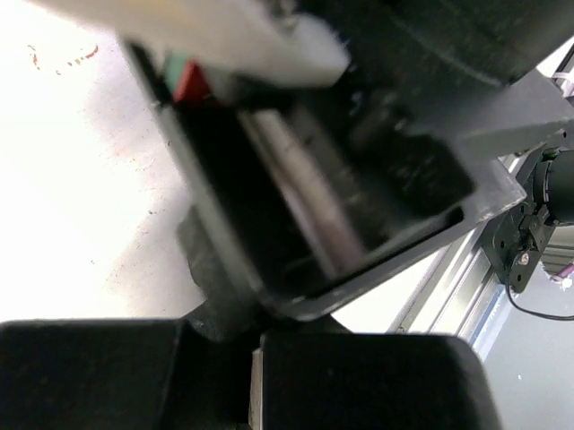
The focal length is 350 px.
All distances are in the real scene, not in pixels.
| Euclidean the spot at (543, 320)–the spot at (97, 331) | 16 in |
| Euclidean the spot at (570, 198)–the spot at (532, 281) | 3 in |
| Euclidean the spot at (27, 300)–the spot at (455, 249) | 10 in |
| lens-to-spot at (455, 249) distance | 10 in |
